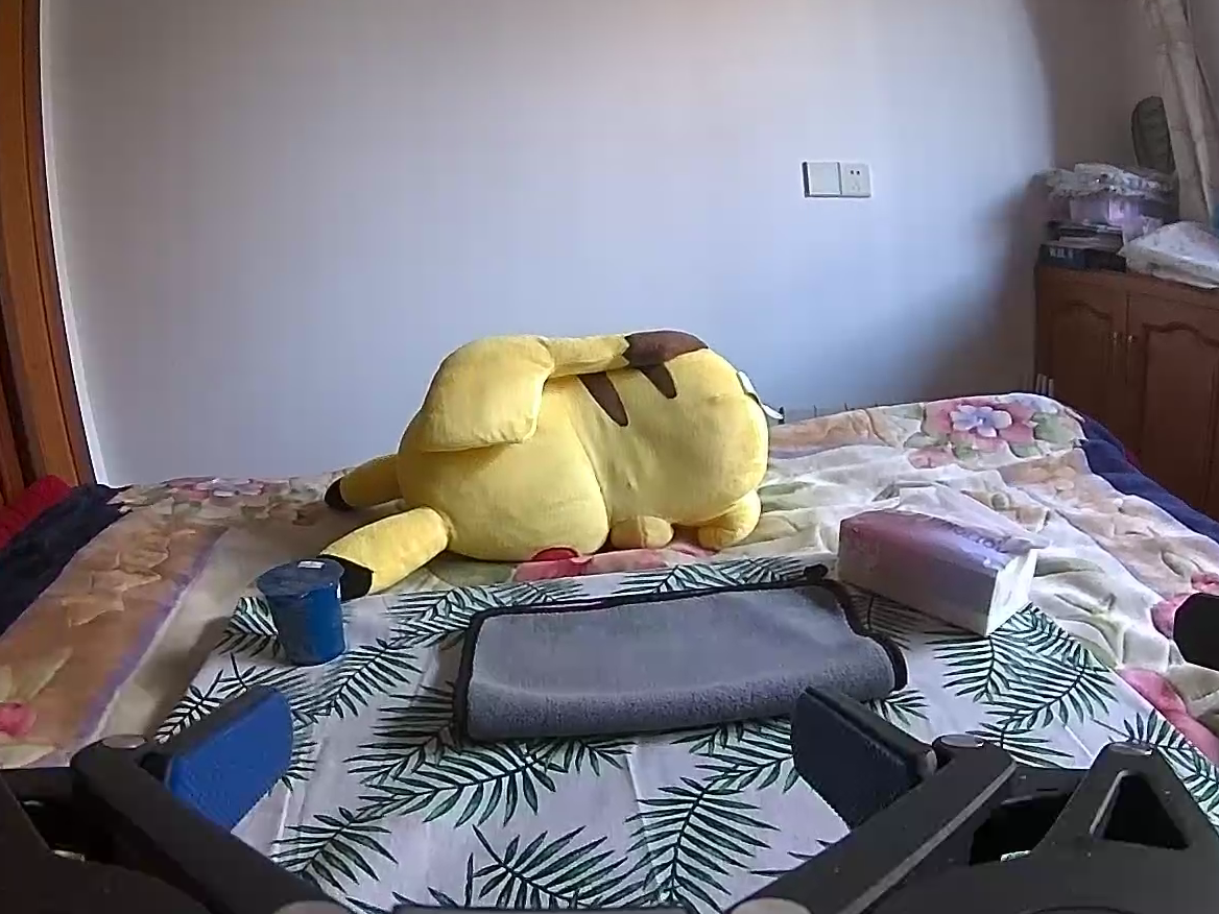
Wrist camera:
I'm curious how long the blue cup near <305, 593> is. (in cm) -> ~7.9 centimetres
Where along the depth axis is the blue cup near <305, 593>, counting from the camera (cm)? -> ~54.5 centimetres
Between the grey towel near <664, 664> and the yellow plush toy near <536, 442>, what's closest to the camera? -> the grey towel
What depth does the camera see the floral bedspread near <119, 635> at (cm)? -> ~60.7 centimetres
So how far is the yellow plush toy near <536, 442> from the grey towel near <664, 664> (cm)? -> ~29.8 centimetres
